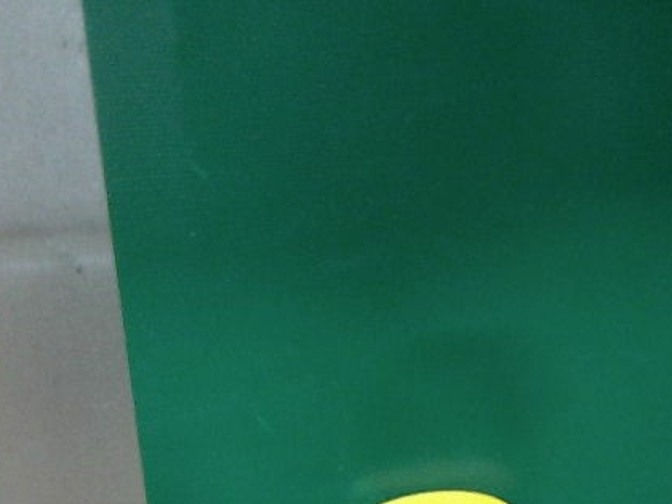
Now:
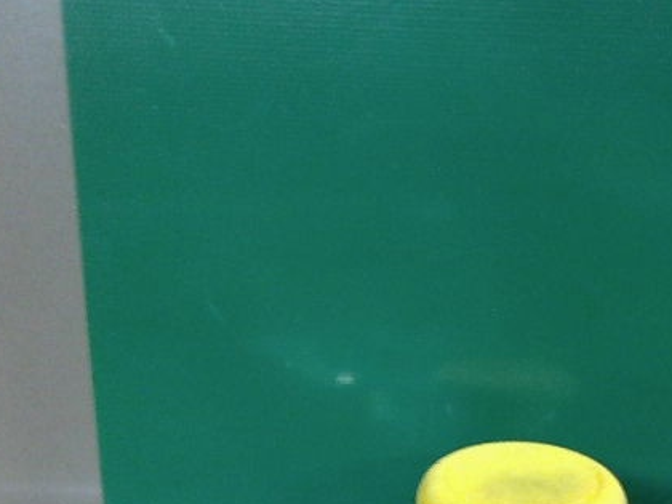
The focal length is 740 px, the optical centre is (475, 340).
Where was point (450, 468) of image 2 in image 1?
moved
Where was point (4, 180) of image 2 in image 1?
out of view
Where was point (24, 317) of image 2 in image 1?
out of view
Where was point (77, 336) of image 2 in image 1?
out of view
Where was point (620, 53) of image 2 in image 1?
out of view
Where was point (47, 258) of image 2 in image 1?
out of view
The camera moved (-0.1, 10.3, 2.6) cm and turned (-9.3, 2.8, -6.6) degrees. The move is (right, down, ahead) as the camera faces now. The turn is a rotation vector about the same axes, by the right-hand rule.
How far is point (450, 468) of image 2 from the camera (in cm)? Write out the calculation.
In image 1: it moved, so can't triangulate
Depth by eye ≈ 15.3 cm
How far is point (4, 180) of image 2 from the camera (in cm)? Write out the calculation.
In image 1: out of view, so can't triangulate
Depth by eye ≈ 22.0 cm
